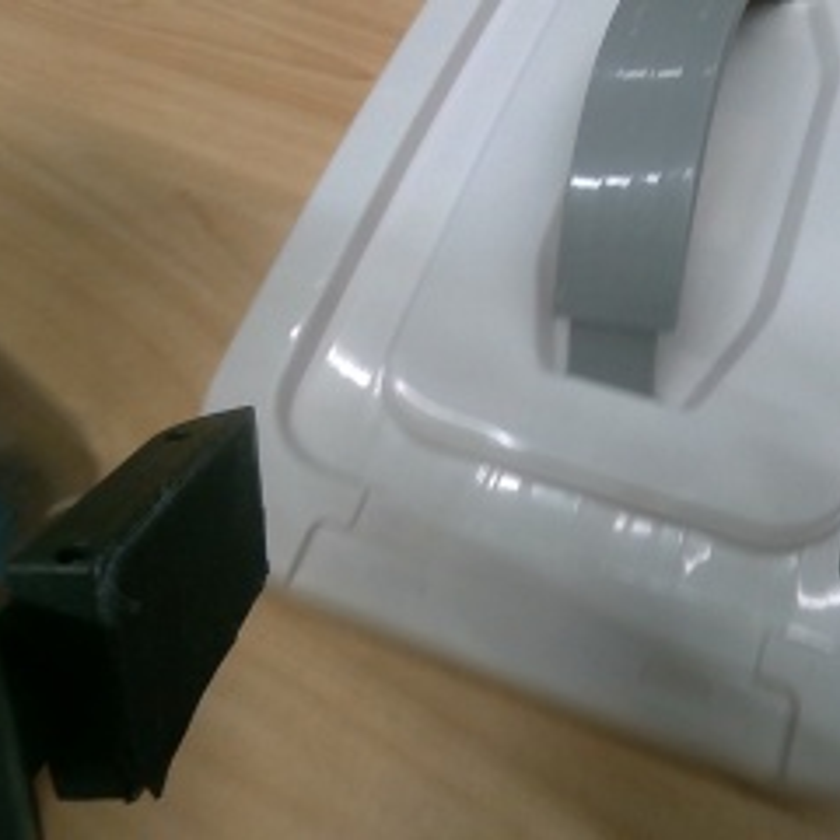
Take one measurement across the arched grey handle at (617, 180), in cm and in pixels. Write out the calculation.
Physical size ≈ 2.3 cm
Opposite edges: (573, 171), (693, 197)
Size in pixels = √((693 − 573)² + (197 − 171)²) = 123 px
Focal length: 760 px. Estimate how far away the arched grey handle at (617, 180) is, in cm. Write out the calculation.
Distance from the camera = focal length × physical size ÷ size in pixels = 760 × 2.3 ÷ 123 = 14.2 cm
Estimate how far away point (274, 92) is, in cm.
21.9
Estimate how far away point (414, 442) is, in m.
0.158
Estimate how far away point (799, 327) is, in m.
0.156
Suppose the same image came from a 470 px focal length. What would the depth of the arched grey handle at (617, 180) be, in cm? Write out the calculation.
Distance from the camera = focal length × physical size ÷ size in pixels = 470 × 2.3 ÷ 123 = 8.8 cm
